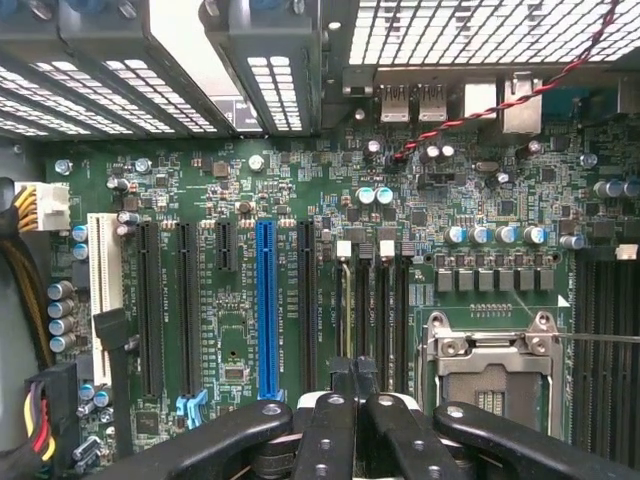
[request] Does the camera see point (363, 404) at a greater distance than point (326, 166)? Return JSON.
[reply] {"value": false}
[request] What depth would a depth sensor at the camera report for point (420, 59)? I need it in metres. Return JSON.
[reply] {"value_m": 0.160}
[request] Pick the nearer of point (249, 324) and point (291, 420). Return JSON.
[reply] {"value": "point (291, 420)"}
[request] How far is point (337, 287) from me, looking through this camera? I need it in metres. Return JSON.
[reply] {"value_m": 0.205}
[request] how far apart point (72, 336) and point (337, 287)
I need it in metres. Return JSON.
[reply] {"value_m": 0.144}
[request] Camera distance of point (72, 336)? I need it in metres. Return JSON.
[reply] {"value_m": 0.208}
[request] How far from point (249, 324) is point (291, 420)? I need it in metres. Return JSON.
[reply] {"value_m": 0.113}
[request] What's the as-the-crow-flies distance from point (363, 404) to point (326, 166)? I need it in metres. Return JSON.
[reply] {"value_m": 0.126}
